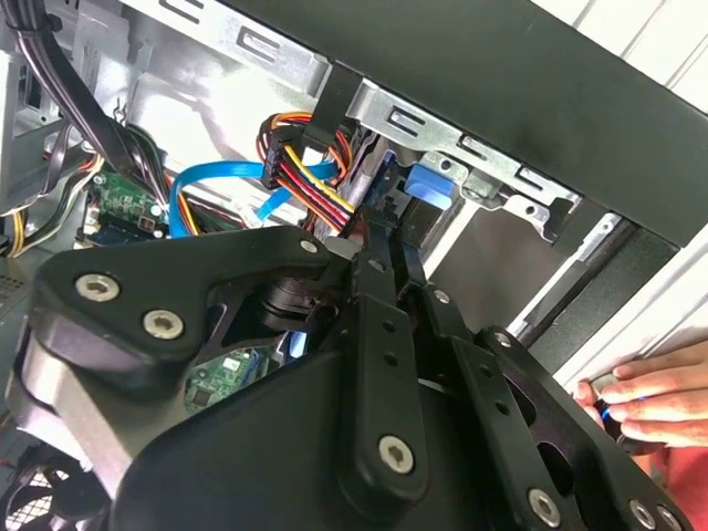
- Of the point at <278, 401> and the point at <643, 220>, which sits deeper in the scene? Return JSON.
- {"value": "point at <643, 220>"}
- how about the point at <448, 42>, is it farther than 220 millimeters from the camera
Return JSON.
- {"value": false}
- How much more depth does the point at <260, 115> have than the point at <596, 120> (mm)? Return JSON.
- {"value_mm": 172}
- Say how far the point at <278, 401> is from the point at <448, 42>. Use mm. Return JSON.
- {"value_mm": 102}
